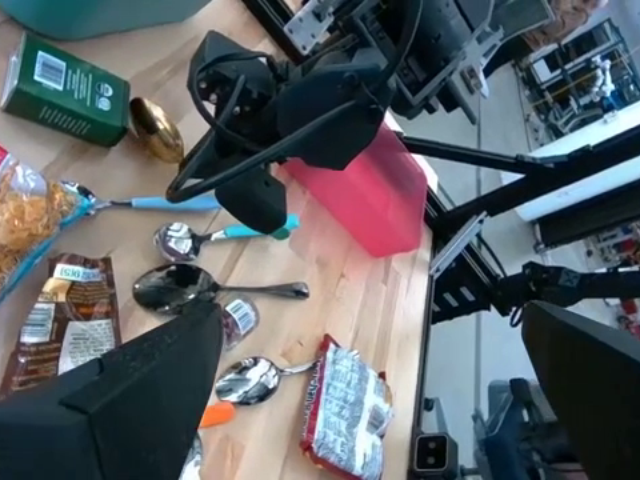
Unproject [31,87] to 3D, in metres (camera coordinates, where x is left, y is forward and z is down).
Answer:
(0.208, 0.319, -0.110)

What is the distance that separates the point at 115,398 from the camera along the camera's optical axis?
65 mm

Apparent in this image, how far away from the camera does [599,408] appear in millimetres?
79

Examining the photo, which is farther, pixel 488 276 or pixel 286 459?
pixel 488 276

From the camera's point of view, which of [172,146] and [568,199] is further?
[568,199]

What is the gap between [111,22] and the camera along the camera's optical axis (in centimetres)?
39.5

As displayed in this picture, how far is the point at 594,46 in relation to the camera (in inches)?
178.07

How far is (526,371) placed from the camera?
322.9 cm

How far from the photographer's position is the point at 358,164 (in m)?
0.691

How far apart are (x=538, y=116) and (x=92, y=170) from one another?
549.6cm

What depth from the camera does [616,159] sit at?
63.1cm

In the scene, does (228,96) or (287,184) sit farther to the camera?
(287,184)

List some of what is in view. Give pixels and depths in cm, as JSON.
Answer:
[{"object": "green box", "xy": [64, 90], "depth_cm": 33.8}]

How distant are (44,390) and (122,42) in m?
0.460

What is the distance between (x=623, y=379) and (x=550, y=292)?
0.865 metres

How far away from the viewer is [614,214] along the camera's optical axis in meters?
4.294

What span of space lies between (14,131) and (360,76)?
0.868ft

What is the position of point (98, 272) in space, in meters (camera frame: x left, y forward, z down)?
(0.154, 0.305, 0.023)
